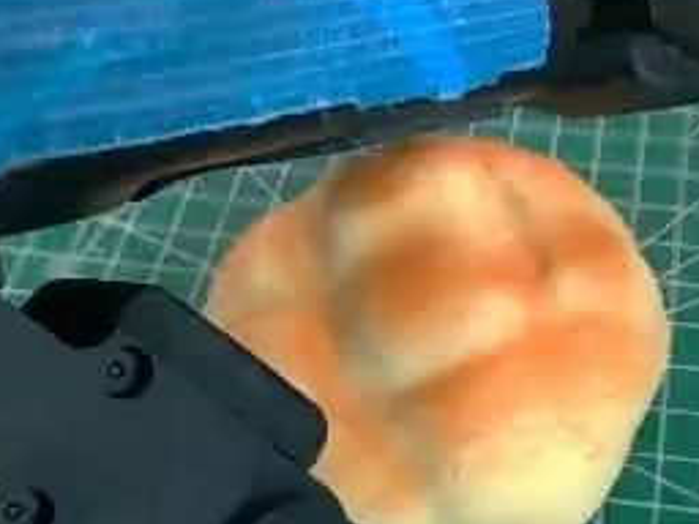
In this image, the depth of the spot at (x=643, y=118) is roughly 23.7 centimeters.
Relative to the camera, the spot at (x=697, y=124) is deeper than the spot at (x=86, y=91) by 16.7 centimeters.
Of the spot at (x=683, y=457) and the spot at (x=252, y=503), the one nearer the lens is the spot at (x=252, y=503).
